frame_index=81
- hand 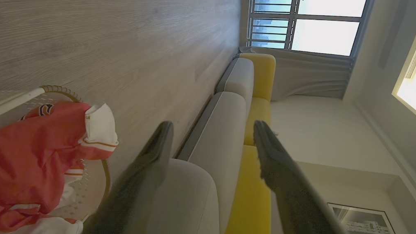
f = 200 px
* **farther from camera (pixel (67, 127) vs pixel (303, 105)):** pixel (303, 105)
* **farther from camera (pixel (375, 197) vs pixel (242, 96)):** pixel (375, 197)
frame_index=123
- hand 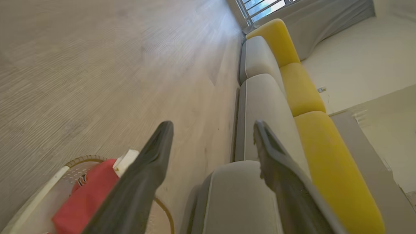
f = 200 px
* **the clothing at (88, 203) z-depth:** 39 cm
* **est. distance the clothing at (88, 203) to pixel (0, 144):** 21 cm
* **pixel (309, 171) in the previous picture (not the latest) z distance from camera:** 238 cm
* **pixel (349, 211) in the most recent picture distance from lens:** 116 cm
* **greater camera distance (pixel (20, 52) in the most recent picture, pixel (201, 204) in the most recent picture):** pixel (201, 204) in the most recent picture
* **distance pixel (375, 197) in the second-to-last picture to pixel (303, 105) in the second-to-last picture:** 174 cm
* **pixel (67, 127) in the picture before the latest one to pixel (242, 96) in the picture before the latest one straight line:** 174 cm
